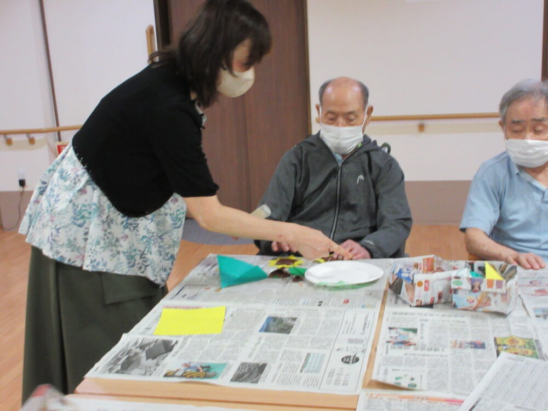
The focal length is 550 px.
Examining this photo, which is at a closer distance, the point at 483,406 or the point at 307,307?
the point at 483,406

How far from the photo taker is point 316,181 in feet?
6.81

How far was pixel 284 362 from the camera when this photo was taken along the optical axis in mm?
1080

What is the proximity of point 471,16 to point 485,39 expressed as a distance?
0.19 metres

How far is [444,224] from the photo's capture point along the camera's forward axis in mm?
4293

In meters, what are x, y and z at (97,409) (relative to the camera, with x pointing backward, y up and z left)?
(-0.96, -0.36, 0.31)

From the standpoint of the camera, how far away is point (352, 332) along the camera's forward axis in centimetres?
120

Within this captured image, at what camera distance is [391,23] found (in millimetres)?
4039

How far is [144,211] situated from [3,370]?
55.6 inches

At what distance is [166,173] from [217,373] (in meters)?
0.53

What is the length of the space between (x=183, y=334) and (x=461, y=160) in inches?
135

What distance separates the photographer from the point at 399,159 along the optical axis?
14.0ft

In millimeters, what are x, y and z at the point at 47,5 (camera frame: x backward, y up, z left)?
(-4465, 1628, 1847)

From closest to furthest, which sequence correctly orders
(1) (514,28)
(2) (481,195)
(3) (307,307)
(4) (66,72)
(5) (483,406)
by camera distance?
(5) (483,406) → (3) (307,307) → (2) (481,195) → (1) (514,28) → (4) (66,72)

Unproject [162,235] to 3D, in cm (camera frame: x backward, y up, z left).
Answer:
(-153, -8, 31)

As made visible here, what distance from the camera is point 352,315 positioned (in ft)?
4.20

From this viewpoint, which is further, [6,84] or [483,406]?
[6,84]

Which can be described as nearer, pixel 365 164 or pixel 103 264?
pixel 103 264

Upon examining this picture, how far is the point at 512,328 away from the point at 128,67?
3961mm

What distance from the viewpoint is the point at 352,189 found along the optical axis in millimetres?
2039

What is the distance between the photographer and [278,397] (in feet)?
3.19

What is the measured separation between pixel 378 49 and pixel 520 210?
2513 millimetres

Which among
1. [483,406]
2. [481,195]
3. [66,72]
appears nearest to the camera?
[483,406]
